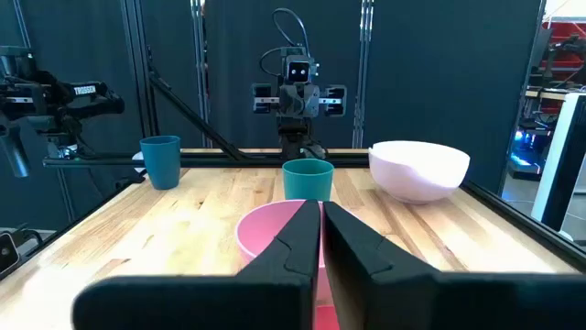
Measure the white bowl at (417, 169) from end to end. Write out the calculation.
Actual span: about 16.7 cm
Edges: (371, 172), (465, 172)
Span in the image = 465 - 371 = 94 px
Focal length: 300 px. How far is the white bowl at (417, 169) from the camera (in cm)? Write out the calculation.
Distance from the camera = focal length * actual span / span in the image = 300 * 16.7 / 94 = 53.3 cm
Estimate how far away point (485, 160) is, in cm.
186.5
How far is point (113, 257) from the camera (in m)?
0.405
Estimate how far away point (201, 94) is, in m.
1.861
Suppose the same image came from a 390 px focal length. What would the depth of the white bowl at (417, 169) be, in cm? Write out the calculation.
Distance from the camera = focal length * actual span / span in the image = 390 * 16.7 / 94 = 69.3 cm
